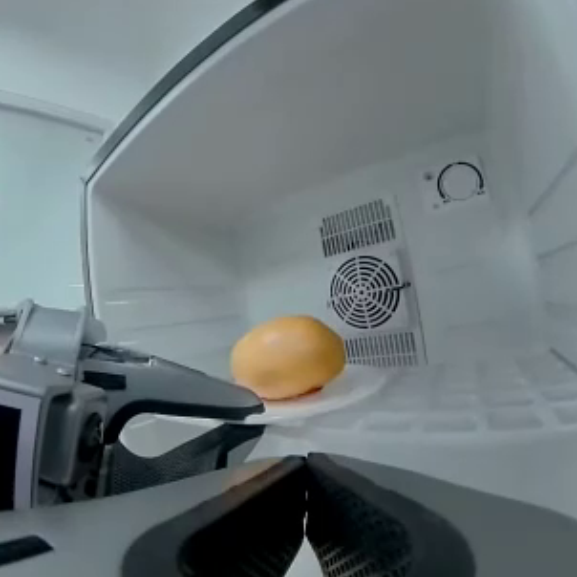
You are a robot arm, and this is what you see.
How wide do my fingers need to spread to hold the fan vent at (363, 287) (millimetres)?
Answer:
81 millimetres
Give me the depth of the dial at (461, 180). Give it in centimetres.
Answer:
25.8 centimetres
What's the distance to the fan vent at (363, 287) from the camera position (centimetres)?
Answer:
31.9 centimetres
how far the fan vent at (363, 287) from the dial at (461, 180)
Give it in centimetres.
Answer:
15.3 centimetres
